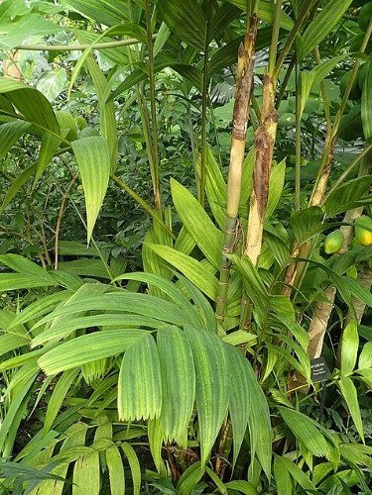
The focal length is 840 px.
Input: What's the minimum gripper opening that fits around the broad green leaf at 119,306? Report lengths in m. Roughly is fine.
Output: approx. 0.08 meters
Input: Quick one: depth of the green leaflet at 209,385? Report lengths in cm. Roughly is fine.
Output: approx. 194 centimeters
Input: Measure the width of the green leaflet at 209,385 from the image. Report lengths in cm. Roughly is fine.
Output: approx. 7 centimeters
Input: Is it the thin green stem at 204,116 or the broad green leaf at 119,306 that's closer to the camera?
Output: the broad green leaf
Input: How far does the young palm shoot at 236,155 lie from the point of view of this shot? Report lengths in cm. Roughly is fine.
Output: approx. 228 centimeters
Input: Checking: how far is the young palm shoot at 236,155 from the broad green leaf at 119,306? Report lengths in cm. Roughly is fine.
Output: approx. 54 centimeters
